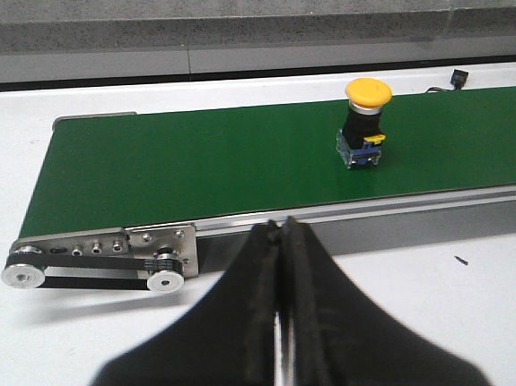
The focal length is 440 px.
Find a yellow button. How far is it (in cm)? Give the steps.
Location: (367, 92)
Edges: (345, 93), (391, 93)
Span in pixels = 391 - 345 = 46 px
True span ≈ 3.6 cm
Distance from the camera = focal length · true span / span in pixels = 440 · 3.6 / 46 = 34.4 cm
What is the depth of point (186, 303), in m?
0.366
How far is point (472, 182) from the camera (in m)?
0.388
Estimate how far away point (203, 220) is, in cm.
34.7
